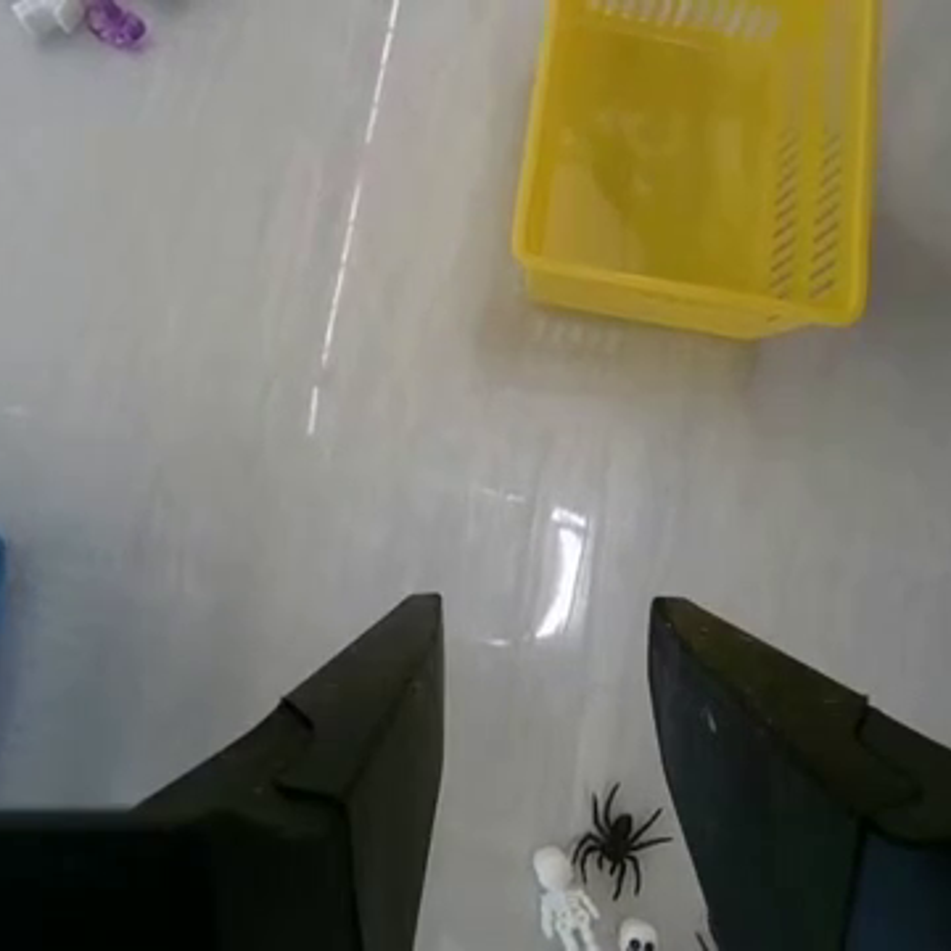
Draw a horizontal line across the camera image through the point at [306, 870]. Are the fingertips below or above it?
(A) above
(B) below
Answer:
A
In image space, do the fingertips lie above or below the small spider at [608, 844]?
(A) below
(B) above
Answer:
B
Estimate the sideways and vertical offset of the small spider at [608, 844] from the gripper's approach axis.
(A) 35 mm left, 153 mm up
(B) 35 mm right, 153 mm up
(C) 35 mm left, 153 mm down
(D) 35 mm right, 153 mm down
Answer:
D
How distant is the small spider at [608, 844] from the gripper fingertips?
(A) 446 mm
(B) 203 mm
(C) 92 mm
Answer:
B
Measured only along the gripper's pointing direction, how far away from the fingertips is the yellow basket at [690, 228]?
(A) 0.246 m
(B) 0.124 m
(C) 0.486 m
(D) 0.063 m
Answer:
A
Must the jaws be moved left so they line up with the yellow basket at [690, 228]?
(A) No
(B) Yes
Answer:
A
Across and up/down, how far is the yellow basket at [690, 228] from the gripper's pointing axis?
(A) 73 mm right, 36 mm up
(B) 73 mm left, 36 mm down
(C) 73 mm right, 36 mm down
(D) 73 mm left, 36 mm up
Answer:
A
